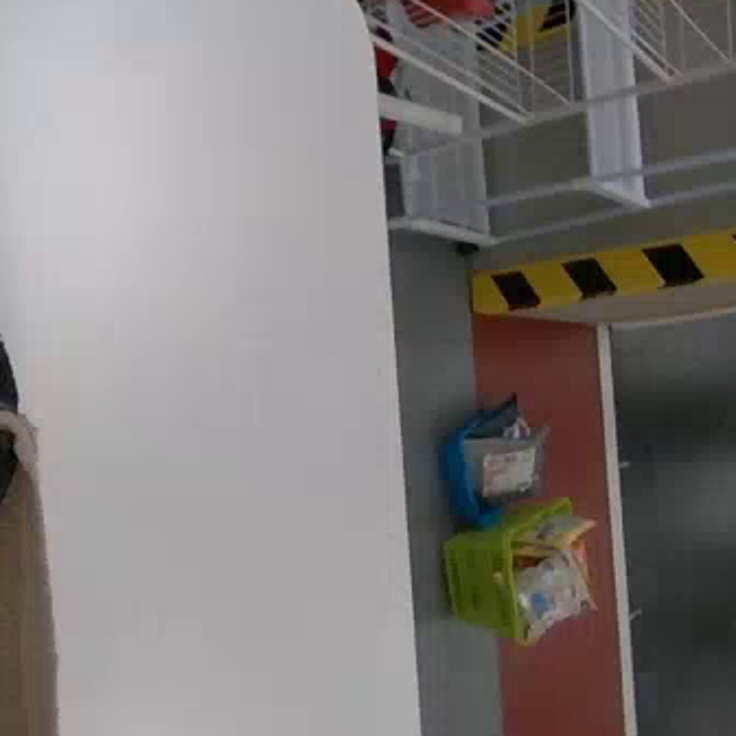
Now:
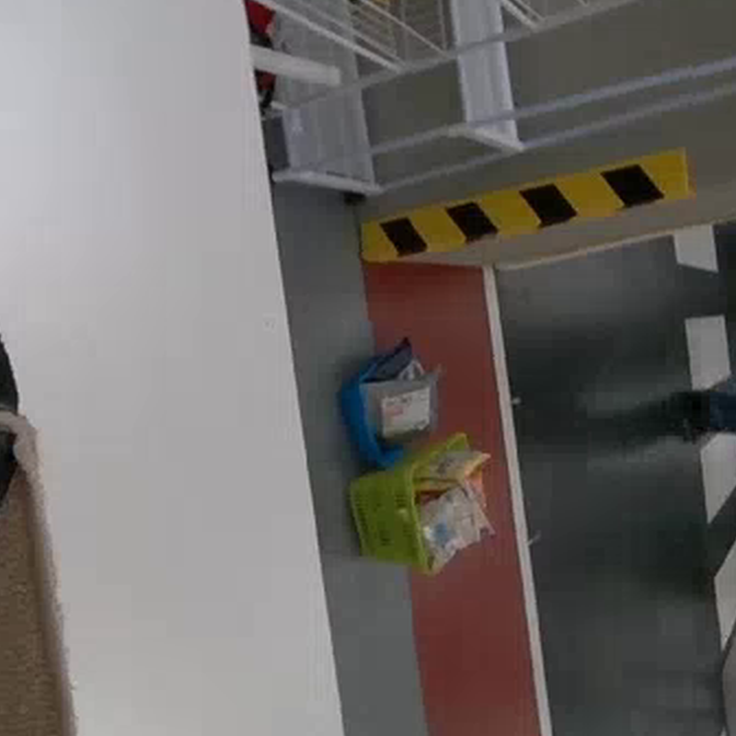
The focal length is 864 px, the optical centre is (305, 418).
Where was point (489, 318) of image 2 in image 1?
[601, 378]
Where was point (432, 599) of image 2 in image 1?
[524, 670]
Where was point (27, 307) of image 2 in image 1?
[115, 370]
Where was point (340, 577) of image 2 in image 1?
[429, 635]
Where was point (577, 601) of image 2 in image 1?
[678, 682]
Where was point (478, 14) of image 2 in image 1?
[610, 66]
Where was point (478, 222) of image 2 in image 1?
[595, 279]
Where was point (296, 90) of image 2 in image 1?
[417, 138]
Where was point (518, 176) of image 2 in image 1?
[641, 234]
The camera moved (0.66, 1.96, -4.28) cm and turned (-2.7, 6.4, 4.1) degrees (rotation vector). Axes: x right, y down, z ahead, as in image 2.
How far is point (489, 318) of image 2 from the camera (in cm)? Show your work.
Match in image 1: (601, 378)
Lens distortion: small
Corrected for the turn = (601, 378) rotated by (2.7, -6.4, -4.1) degrees = (493, 322)
Parallax in x = 493 - 489 = 4 px, too small to triangulate
Depth by eye ≈ 296.2 cm
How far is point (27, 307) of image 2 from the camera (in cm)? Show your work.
Match in image 1: (115, 370)
Lens distortion: small
Corrected for the turn = (115, 370) rotated by (2.7, -6.4, -4.1) degrees = (5, 345)
Parallax in y = 345 - 307 = 38 px
Pixels from centre = 345 - 418 = -73 px
Depth = (focal length · move down - pixels from centre · move ahead) / parallax = (864 · 1.96 - (-73) · (-4.28)) / 38 = (1693.44 - 312.44) / 38 = 1381 / 38 = 36.3 cm
